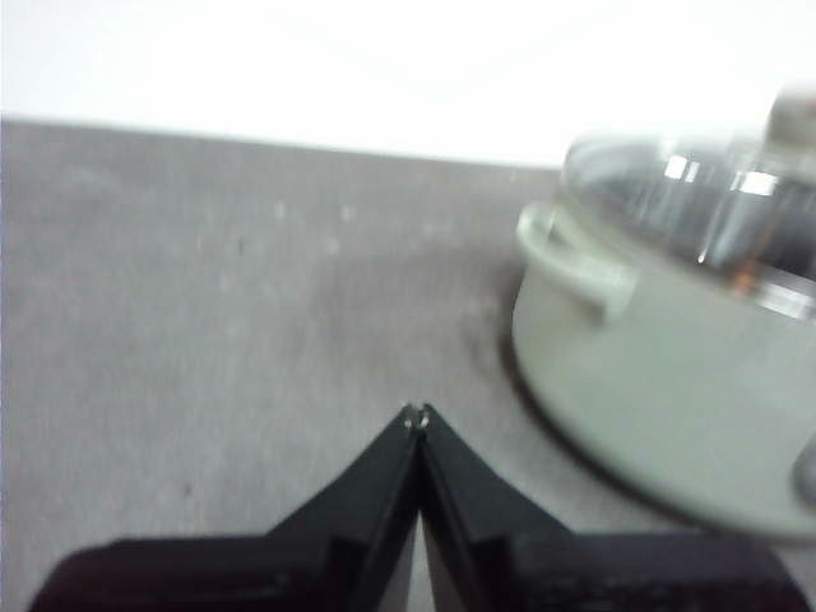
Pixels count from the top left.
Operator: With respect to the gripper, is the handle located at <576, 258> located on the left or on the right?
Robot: right
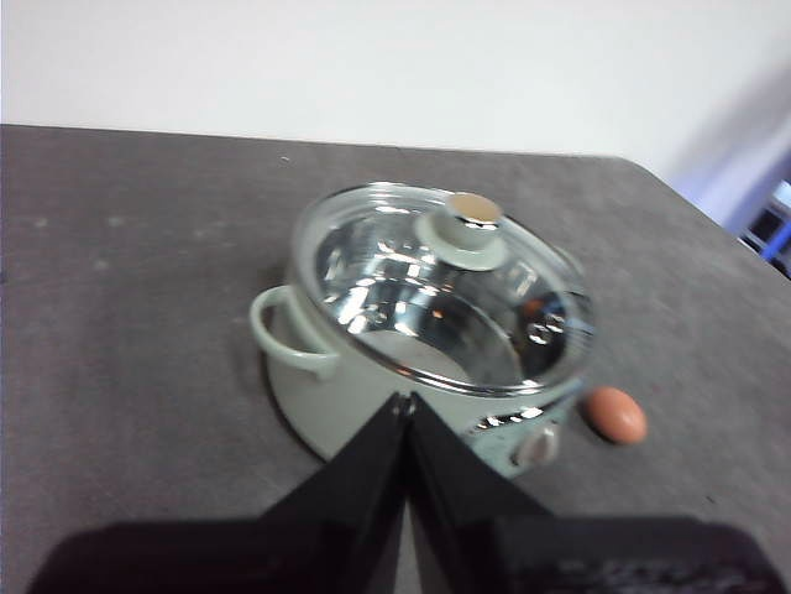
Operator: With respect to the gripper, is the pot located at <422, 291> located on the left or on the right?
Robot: right
